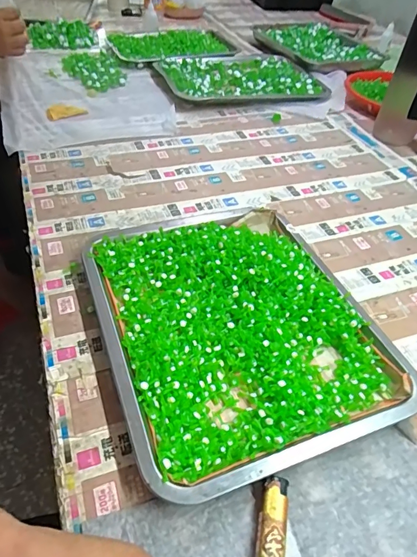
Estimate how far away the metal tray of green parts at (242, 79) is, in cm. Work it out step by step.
Endpoints: (166, 83), (318, 79)
Actual size ≈ 34.8 cm
Size in the image = √((318 − 166)² + (83 − 79)²) = 152 px
Focal length ≈ 410 px
Depth = focal length × actual size ÷ size in the image = 410 × 34.8 ÷ 152 = 93.9 cm
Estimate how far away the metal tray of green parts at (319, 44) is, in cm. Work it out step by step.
Endpoints: (253, 28), (385, 58)
Actual size ≈ 36.2 cm
Size in the image = √((385 − 253)² + (58 − 28)²) = 135 px
Depth = focal length × actual size ÷ size in the image = 410 × 36.2 ÷ 135 = 109.9 cm
